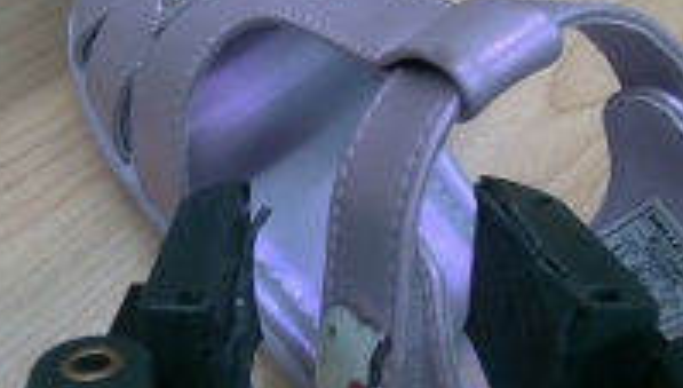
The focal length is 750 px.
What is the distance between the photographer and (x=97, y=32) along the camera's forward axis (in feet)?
0.46

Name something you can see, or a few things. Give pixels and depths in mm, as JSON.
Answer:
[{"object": "small cartoon cat charm", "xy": [351, 362], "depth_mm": 82}]

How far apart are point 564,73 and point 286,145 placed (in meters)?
0.08

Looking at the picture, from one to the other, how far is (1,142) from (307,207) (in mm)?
70

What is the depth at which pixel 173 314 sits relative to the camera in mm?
71

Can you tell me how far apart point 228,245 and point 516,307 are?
0.03 metres

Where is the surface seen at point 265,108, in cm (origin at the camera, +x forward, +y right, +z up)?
(15.3, -1.6, 1.8)

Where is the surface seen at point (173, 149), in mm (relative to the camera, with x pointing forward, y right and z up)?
(119, -27, 7)

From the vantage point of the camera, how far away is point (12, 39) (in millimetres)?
173

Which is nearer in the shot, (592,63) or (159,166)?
(159,166)

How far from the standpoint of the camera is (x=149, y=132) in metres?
0.12

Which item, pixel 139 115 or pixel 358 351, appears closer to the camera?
pixel 358 351

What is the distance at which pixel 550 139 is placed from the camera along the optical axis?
0.591 ft

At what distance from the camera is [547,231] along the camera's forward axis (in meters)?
0.09

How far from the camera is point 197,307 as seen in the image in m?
0.07

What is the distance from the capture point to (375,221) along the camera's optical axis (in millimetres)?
77

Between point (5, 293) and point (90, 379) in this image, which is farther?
point (5, 293)
